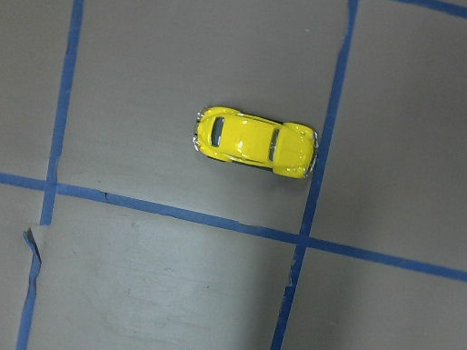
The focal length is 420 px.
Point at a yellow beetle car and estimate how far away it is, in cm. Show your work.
Location: (229, 135)
Opposite edges: (196, 127), (315, 155)
Size in the image = √((315 − 196)² + (155 − 127)²) = 122 px
True size ≈ 10.8 cm
Depth = focal length × true size / size in the image = 420 × 10.8 / 122 = 37.2 cm
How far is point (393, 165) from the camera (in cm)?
39.0
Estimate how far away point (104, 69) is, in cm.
36.4
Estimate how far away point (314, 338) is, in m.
0.404
